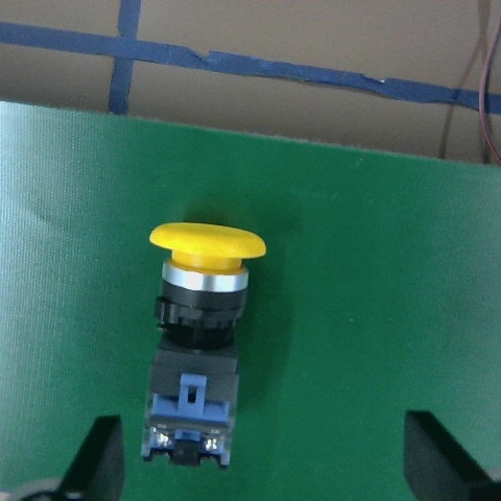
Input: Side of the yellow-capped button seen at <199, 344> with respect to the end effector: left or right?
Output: left
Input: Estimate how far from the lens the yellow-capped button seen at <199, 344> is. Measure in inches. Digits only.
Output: 6.3
